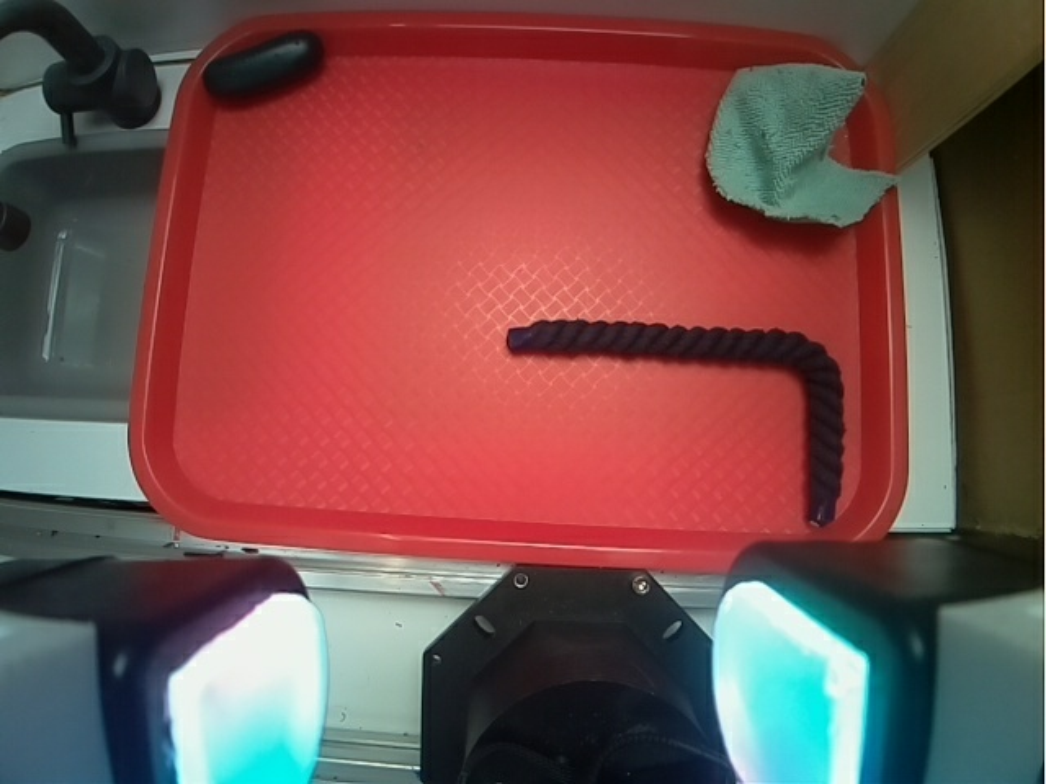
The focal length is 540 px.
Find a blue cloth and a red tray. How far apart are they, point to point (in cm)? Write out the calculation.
Blue cloth: pixel (785, 138), depth ≈ 27.4 cm
Red tray: pixel (362, 327), depth ≈ 29.5 cm
Gap in the image plane ≈ 24.7 cm
Depth gap = 29.5 − 27.4 = 2.1 cm
Straight-line distance = √(gap in the image plane² + depth gap²) = √(24.7² + 2.1²) = 24.8 cm
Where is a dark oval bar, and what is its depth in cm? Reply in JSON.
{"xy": [263, 67], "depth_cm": 29.7}
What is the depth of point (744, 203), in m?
0.278
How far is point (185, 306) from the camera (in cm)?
29.8
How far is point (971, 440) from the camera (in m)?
0.274
